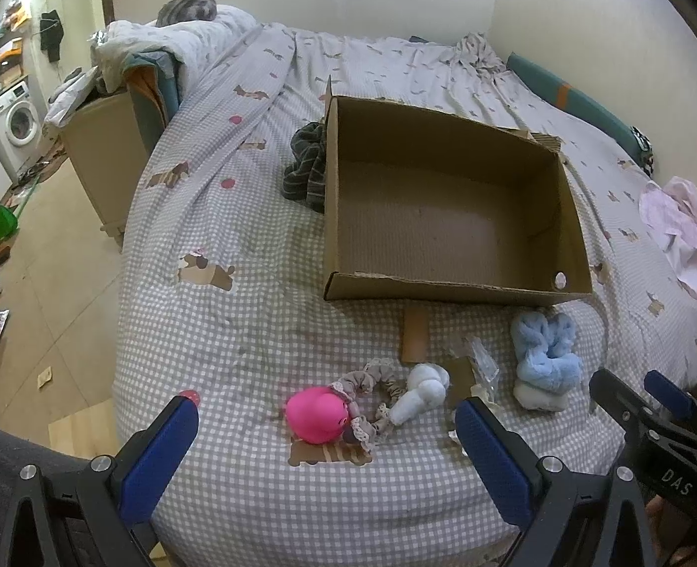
Q1. By what amount is the spot at [97, 408] deeper than the spot at [156, 78]?
A1. Roughly 10 cm.

Q2. By what amount is the spot at [361, 298] deeper than the spot at [136, 463]?
A2. Roughly 23 cm.

Q3. By what amount is the spot at [509, 180] deeper than the spot at [335, 320]?
A3. Roughly 10 cm.

Q4. Let me know the depth of the spot at [557, 318].
A4. Roughly 26 cm.

Q5. how far the spot at [136, 463] from the spot at [156, 78]
A5. Roughly 56 cm.

Q6. Can you estimate how far the spot at [361, 298] is from the spot at [557, 318]?
A6. Roughly 21 cm.

Q7. Let me check the distance from the spot at [509, 180] to the spot at [335, 320].
A7. Roughly 31 cm.

